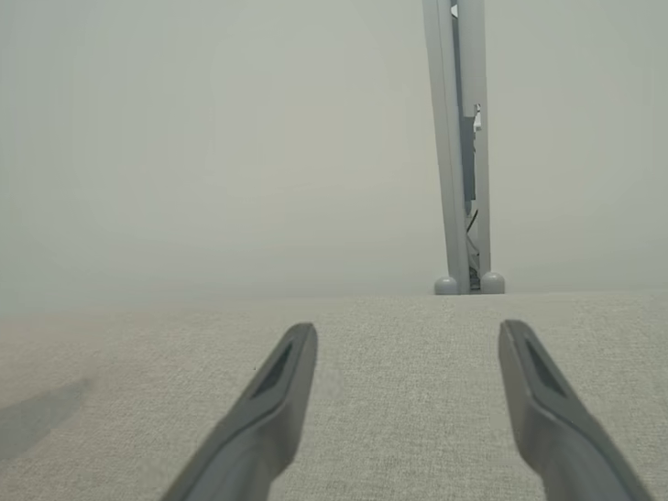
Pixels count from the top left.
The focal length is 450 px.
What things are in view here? There is a plain pale wall, a fabric-like surface, a tall grey upright structure with rounded pieces at its base, and two gripper fingers.
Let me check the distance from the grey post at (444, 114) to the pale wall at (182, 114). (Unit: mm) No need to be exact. ~394 millimeters
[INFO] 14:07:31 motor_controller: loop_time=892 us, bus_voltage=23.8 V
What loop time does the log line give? 892 us
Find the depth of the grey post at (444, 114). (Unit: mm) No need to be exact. ~640 millimeters
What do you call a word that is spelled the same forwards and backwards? A palindrome
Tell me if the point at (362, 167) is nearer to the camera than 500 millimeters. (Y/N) N
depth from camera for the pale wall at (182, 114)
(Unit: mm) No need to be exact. ~744 millimeters
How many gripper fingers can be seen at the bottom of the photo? Two gripper fingers can be seen.
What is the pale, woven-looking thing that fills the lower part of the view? It is a surface that looks like it's covered in light beige or grey fabric.
